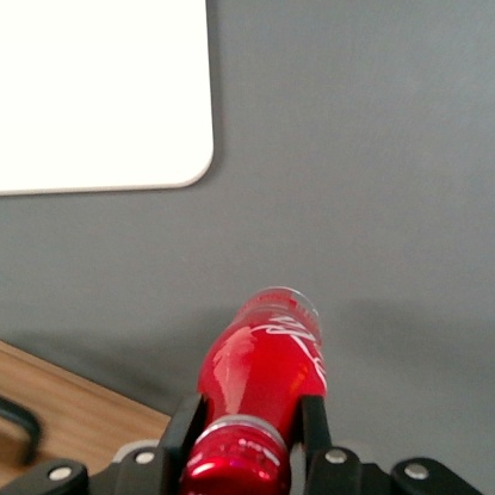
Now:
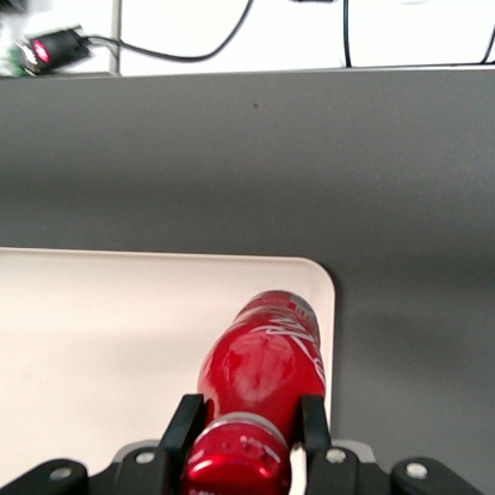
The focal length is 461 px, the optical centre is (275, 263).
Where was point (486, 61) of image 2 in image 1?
out of view
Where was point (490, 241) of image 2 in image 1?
out of view
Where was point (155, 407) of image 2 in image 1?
[15, 54]
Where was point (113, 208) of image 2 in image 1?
out of view
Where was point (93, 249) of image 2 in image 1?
out of view
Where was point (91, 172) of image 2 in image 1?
out of view
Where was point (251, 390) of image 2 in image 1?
moved
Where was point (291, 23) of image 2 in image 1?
out of view
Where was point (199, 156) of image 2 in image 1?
out of view
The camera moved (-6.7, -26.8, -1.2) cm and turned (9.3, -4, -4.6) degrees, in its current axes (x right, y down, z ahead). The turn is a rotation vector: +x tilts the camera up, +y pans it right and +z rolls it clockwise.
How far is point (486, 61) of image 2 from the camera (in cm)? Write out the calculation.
In image 1: out of view, so can't triangulate
Depth by eye ≈ 42.1 cm
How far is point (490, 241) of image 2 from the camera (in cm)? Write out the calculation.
In image 1: out of view, so can't triangulate
Depth by eye ≈ 41.1 cm
